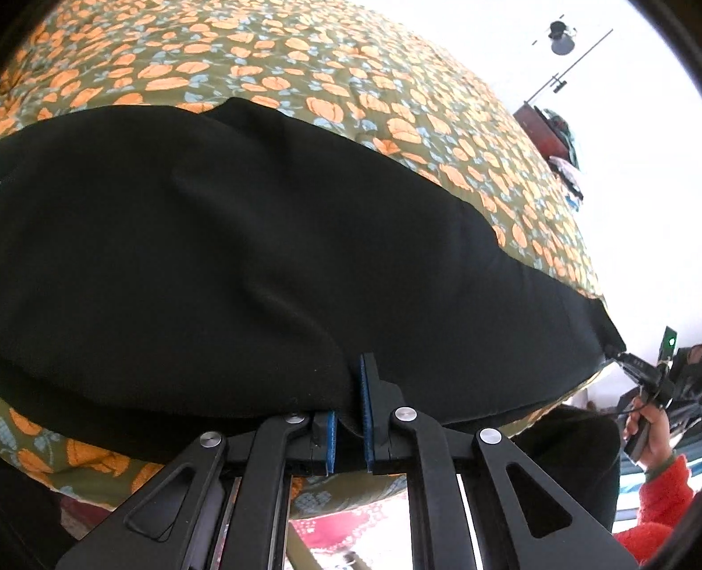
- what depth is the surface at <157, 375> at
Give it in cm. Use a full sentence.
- The camera is separated from the surface at <157, 375> by 8.6 cm.
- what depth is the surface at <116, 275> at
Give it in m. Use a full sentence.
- The surface at <116, 275> lies at roughly 0.099 m from the camera.
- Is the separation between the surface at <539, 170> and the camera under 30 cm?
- no
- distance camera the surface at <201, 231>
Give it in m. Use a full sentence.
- The distance between the lens and the surface at <201, 231> is 0.123 m.
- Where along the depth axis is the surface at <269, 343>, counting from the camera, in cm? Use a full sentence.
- The surface at <269, 343> sits 10.8 cm from the camera.
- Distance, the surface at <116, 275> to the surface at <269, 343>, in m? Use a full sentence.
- The segment joining the surface at <116, 275> and the surface at <269, 343> has a length of 0.088 m.
